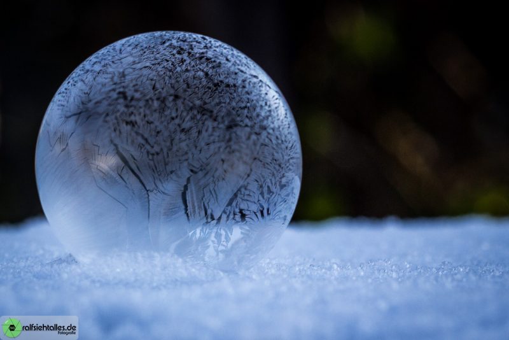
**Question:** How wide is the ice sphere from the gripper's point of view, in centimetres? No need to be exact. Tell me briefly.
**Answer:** Roughly 4 cm.

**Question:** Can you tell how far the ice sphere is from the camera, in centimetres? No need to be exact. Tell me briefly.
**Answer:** About 14 cm from the camera.

